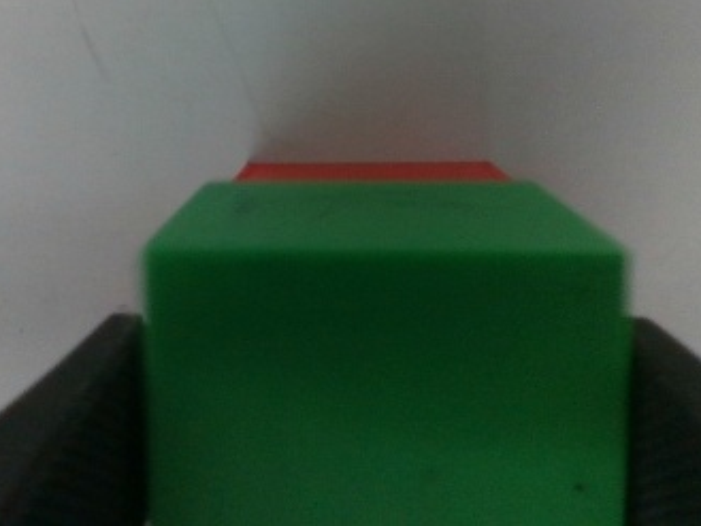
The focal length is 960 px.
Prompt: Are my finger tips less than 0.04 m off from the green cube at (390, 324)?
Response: Yes

